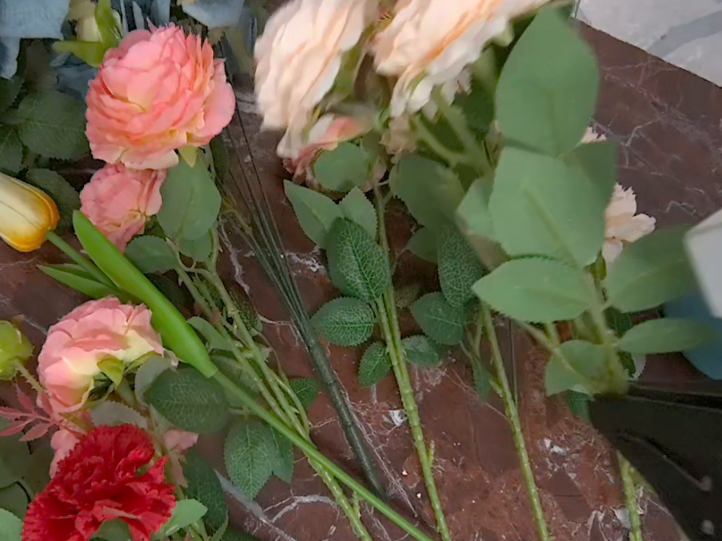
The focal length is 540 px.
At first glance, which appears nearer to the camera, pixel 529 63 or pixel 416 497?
pixel 529 63

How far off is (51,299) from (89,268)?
0.036 m

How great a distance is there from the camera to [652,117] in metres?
0.529

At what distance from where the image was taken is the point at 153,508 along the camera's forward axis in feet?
0.662

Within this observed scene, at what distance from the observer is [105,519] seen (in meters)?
0.192

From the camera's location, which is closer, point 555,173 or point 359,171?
point 555,173

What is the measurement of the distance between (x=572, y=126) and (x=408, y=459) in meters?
0.206

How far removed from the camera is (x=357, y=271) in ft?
1.149

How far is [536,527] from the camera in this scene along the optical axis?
1.203 ft

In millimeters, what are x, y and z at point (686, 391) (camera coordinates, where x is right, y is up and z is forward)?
(122, -46, 236)

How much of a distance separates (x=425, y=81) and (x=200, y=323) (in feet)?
0.533

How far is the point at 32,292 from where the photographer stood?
28.6 centimetres

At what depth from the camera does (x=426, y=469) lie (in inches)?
13.40

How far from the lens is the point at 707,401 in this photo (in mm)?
229

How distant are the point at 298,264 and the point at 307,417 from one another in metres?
0.095

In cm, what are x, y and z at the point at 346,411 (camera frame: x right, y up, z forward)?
(-1.1, -8.2, 32.9)

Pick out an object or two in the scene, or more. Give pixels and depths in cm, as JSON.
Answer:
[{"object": "red carnation", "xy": [101, 501], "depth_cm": 18.1}, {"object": "yellow tulip", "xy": [17, 209], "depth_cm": 25.7}]
